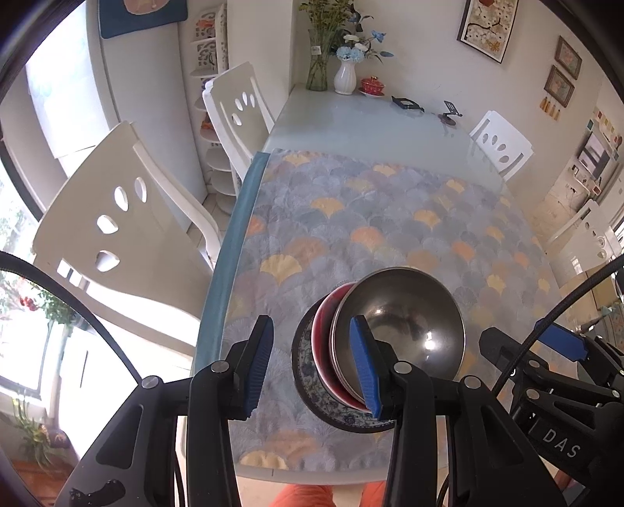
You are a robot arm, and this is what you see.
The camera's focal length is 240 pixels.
Question: which is nearer, the spot at (230, 390) or the spot at (450, 285)
Answer: Closer: the spot at (230, 390)

Question: Point to a red bowl, then give the depth in inches.
Answer: (324, 332), 7 in

Question: Guess how far the spot at (256, 426) is from the lens. Roughly is fine.
Answer: 9 in or so.

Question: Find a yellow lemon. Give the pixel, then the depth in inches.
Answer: This photo doesn't show any yellow lemon.

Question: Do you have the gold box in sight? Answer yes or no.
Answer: no

Question: Given the spot at (482, 322) and the patterned plate, return the one farther from the camera.
Answer: The spot at (482, 322) is more distant.

